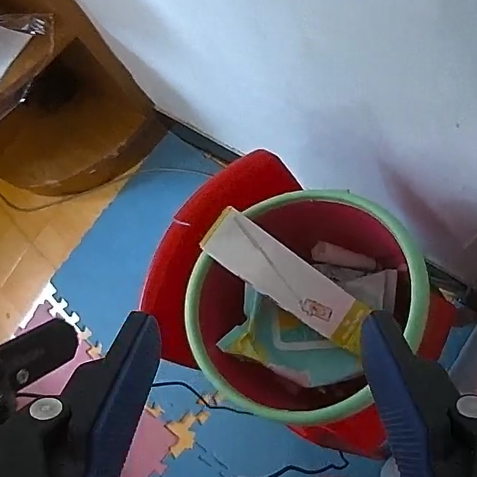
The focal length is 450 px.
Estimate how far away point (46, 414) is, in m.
0.071
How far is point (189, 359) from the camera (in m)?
0.527
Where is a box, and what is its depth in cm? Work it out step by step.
Pixel: (283, 272)
Edges: (276, 303), (306, 262)
Span in pixels = √((306 - 276)² + (303 - 262)²) = 51 px
Real span ≈ 5.2 cm
Distance = focal length × real span / span in pixels = 450 × 5.2 / 51 = 45.9 cm
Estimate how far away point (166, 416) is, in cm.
90.0
